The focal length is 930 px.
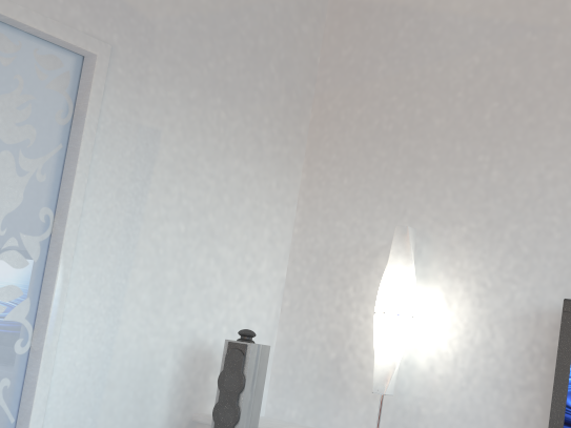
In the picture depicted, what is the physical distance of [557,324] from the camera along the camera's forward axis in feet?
16.1

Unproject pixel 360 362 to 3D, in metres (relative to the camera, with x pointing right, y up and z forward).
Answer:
(0.46, -0.91, 5.66)

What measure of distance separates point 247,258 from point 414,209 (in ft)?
3.60

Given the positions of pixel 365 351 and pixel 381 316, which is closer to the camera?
pixel 381 316

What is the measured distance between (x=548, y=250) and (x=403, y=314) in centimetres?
87

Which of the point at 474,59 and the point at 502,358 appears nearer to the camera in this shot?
the point at 502,358

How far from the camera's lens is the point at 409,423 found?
5351mm

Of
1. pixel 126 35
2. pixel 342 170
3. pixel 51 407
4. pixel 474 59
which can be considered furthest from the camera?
pixel 342 170

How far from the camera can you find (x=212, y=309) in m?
5.68

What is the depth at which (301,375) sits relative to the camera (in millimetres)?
5930

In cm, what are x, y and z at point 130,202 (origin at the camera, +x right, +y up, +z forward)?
(-84, 6, 518)

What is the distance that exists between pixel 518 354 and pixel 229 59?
2.45 meters

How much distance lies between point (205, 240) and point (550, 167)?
6.74 feet

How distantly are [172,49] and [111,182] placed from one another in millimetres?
870

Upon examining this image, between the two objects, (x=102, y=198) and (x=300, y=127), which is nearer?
(x=102, y=198)

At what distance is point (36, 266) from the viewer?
15.9 ft

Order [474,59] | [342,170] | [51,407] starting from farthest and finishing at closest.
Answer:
[342,170], [474,59], [51,407]

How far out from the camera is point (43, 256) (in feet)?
16.0

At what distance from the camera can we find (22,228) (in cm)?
478

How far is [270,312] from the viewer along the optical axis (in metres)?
6.07

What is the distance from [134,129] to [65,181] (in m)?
0.50

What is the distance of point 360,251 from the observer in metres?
5.83

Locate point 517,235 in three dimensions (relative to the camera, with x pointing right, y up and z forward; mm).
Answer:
(1304, -117, 5156)
